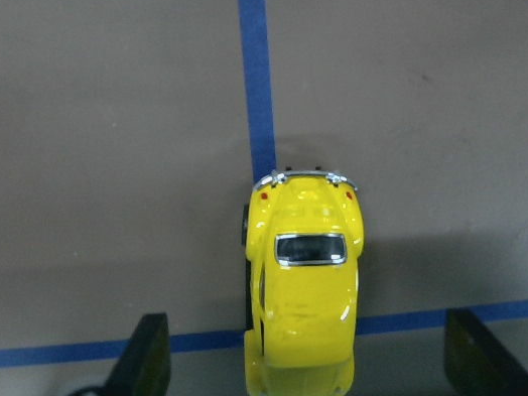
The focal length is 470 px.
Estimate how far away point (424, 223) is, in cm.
20.5
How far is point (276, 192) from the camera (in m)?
0.178
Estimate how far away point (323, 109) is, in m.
0.188
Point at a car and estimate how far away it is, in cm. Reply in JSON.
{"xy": [301, 220], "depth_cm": 17.0}
